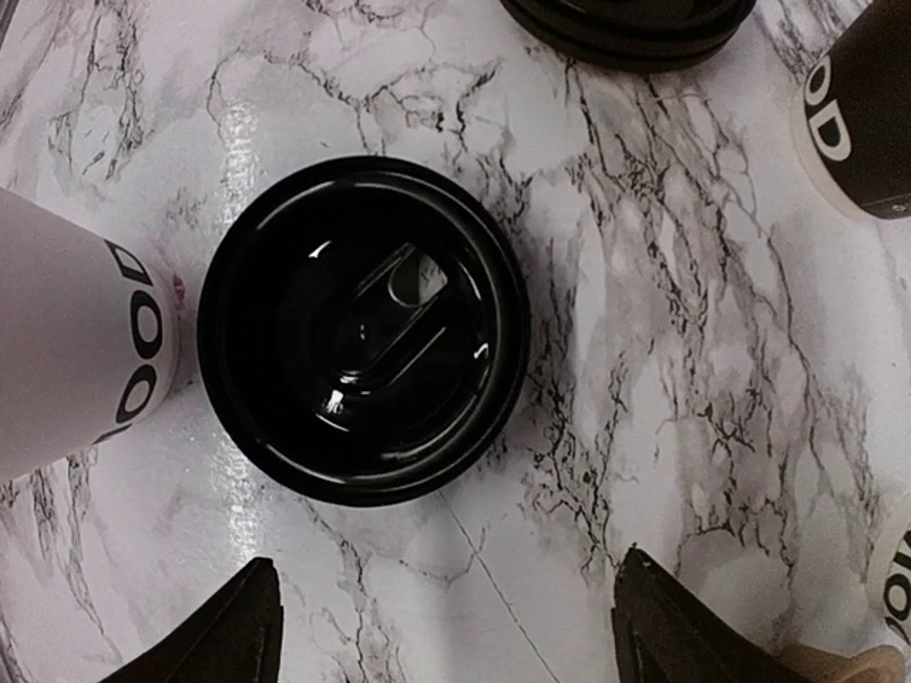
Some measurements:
- If a vertical crop line were drawn between the marble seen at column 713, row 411 and the black lid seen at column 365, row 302, which side, right or left, should you keep to retain the marble?
- right
- To help a person at the camera spot the black lid, should I tell them it's right or left of the marble?
- left
- If this photo were flipped upside down, would the marble appear below the black lid?
- no
